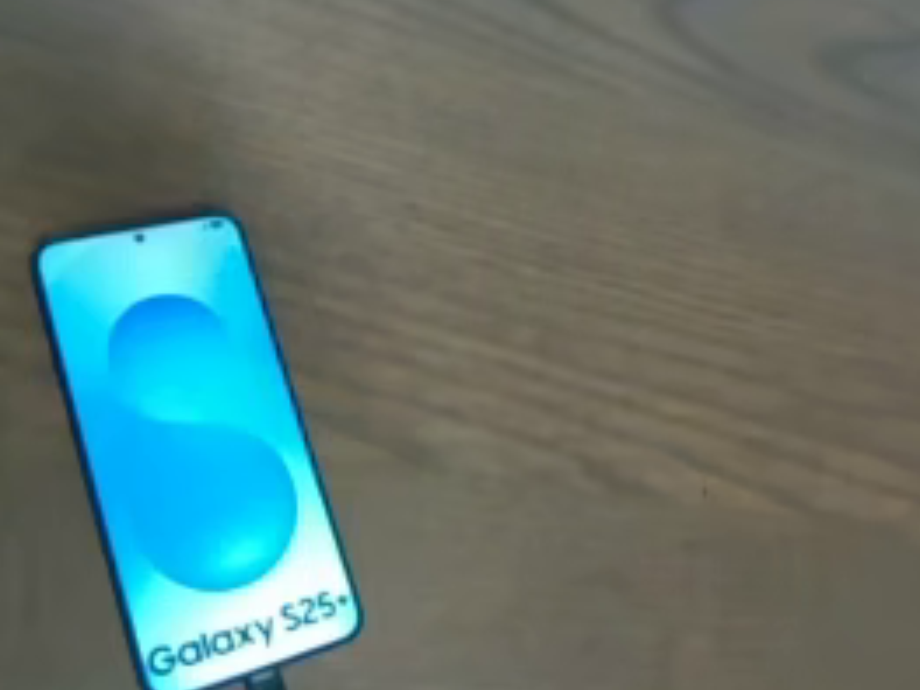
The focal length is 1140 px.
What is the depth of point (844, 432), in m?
0.50
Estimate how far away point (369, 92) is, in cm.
46.9
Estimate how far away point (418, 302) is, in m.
0.44
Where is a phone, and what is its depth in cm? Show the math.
Pixel: (218, 530)
Opposite edges: (138, 226), (256, 669)
Size in pixels = √((256 - 138)² + (669 - 226)²) = 458 px
Actual size ≈ 15.4 cm
Depth = focal length · actual size / size in pixels = 1140 · 15.4 / 458 = 38.3 cm
